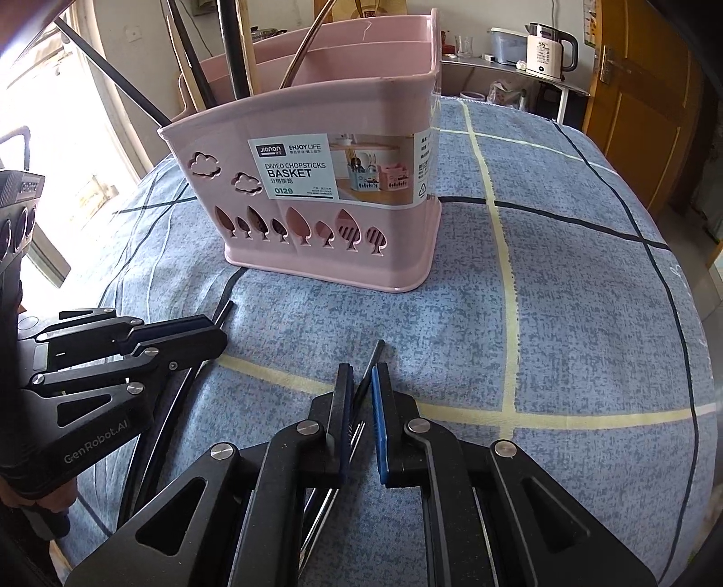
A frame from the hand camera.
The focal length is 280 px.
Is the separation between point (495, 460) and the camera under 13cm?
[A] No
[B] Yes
B
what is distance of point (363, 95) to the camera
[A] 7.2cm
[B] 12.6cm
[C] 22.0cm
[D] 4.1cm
A
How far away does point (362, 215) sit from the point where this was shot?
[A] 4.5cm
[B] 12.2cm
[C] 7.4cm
B
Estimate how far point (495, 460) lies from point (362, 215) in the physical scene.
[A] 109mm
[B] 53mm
A
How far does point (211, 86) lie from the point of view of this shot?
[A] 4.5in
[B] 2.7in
A
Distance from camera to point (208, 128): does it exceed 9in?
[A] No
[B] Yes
A
